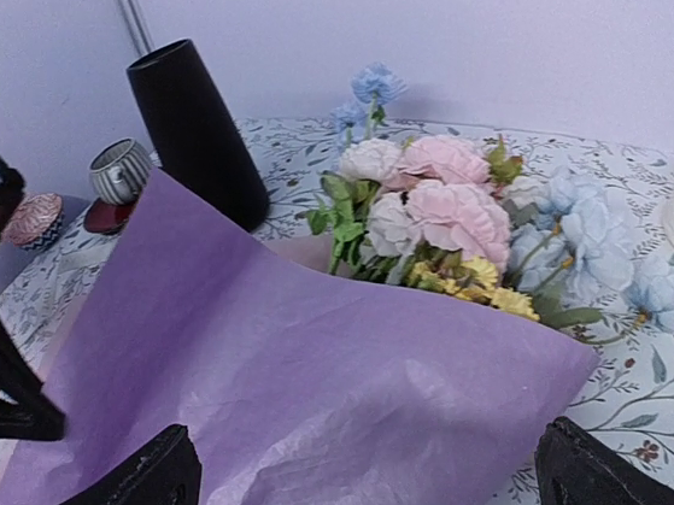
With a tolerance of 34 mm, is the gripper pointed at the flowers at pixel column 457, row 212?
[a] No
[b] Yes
a

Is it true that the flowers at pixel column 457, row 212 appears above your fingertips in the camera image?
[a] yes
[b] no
a

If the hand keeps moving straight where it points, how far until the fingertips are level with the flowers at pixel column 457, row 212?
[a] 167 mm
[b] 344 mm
a

